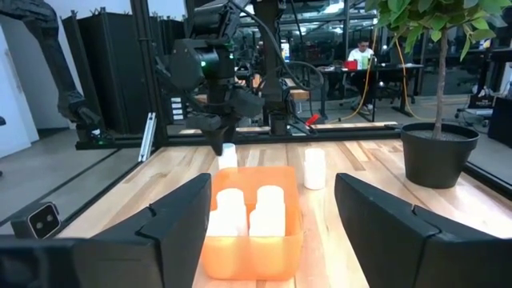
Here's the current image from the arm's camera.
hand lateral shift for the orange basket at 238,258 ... 2.8 centimeters left
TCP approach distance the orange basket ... 12.8 centimeters
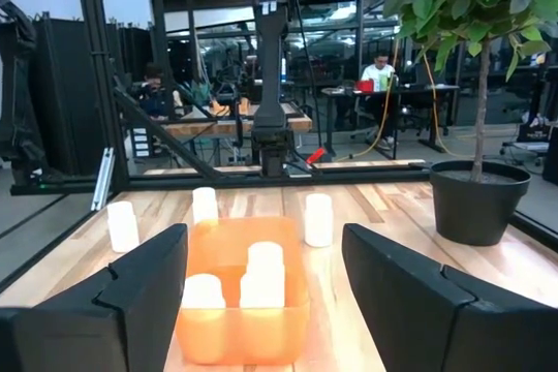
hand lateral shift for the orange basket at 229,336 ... 2.0 centimeters left
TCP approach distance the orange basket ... 12.7 centimeters
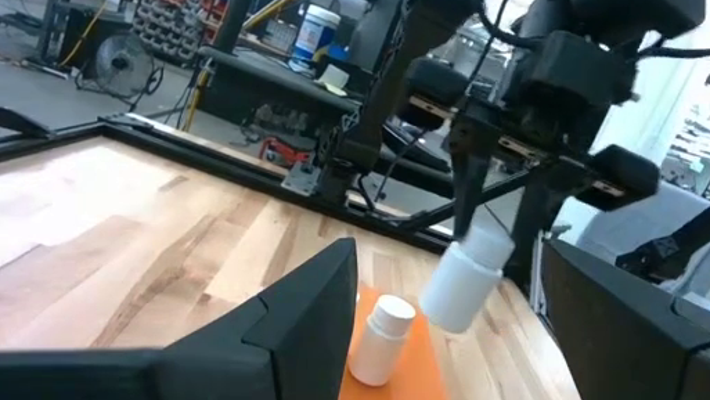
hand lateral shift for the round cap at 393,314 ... 2.6 centimeters left
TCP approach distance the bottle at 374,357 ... 22.0 centimeters
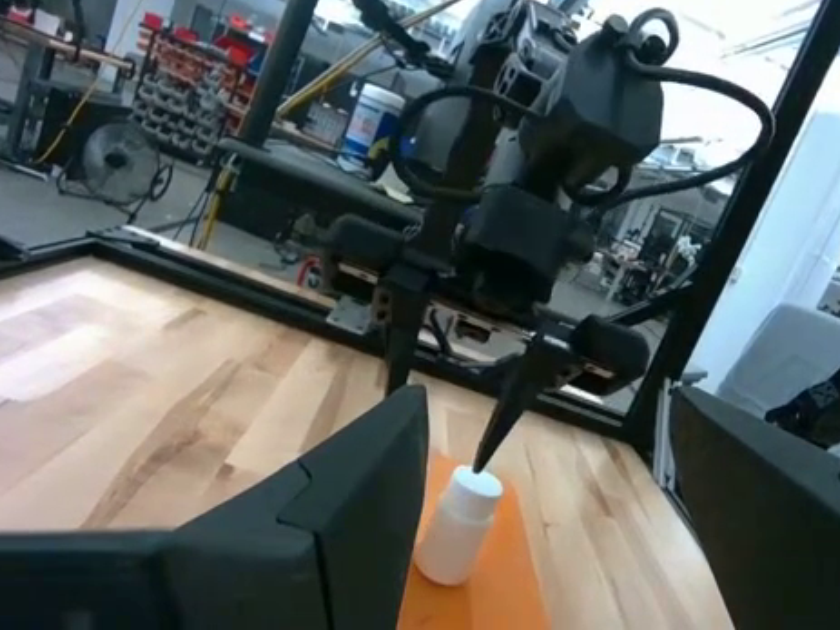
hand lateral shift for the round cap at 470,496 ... 3.0 centimeters left
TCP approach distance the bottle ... 21.7 centimeters
